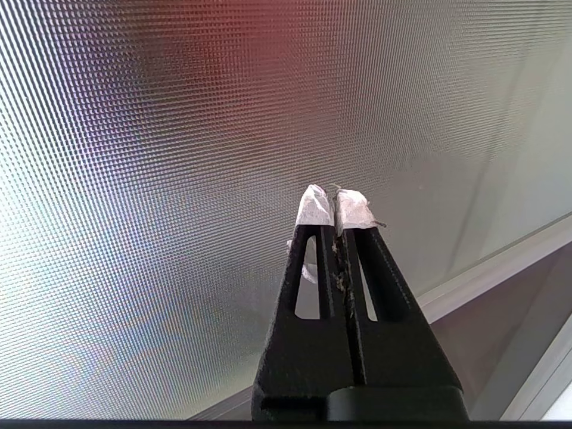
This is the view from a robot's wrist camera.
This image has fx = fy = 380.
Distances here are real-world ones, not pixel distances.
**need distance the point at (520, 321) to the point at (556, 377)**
180 mm

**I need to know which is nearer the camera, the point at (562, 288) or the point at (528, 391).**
the point at (562, 288)

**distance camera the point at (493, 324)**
480 mm

